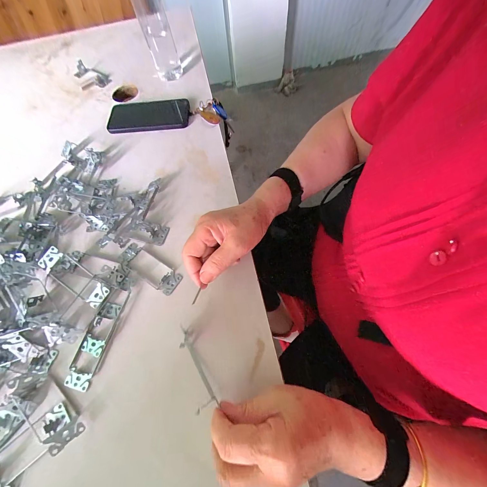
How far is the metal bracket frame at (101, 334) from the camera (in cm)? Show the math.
Edges: (119, 289), (74, 390)
Real size ≈ 14.8 cm
Apparent size = √((119 - 74)² + (390 - 289)²) = 111 px
Focal length ≈ 230 px
Depth = focal length · real size / apparent size = 230 · 14.8 / 111 = 30.7 cm
